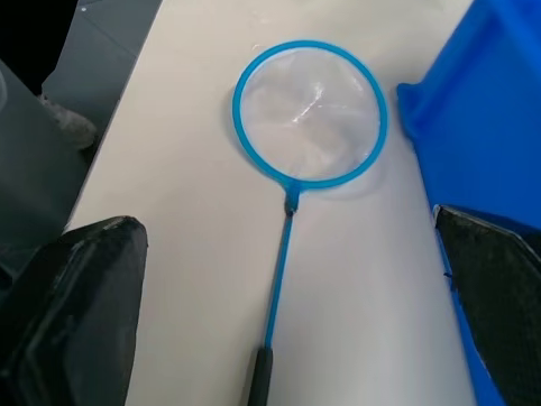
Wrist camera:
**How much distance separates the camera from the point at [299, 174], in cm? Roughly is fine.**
I'd say 22 centimetres.

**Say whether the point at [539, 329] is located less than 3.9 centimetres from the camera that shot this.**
Nope.

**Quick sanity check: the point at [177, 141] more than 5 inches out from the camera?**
Yep.

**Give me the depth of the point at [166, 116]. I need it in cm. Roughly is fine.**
Estimated at 22 centimetres.

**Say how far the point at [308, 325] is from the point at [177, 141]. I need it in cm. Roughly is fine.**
Close to 10 centimetres.

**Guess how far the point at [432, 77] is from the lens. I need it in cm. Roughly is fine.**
Close to 24 centimetres.

